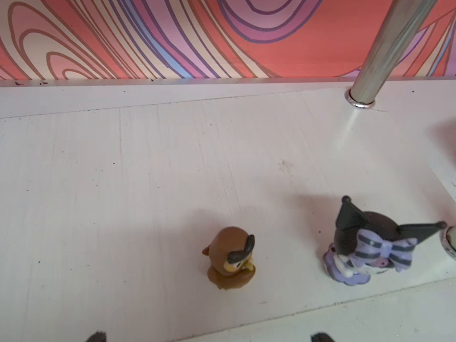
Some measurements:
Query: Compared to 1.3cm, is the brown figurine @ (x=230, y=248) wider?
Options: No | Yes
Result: Yes
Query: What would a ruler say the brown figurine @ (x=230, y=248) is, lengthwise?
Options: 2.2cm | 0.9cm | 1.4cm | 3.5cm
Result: 3.5cm
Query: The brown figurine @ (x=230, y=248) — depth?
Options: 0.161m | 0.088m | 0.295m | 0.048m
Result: 0.161m
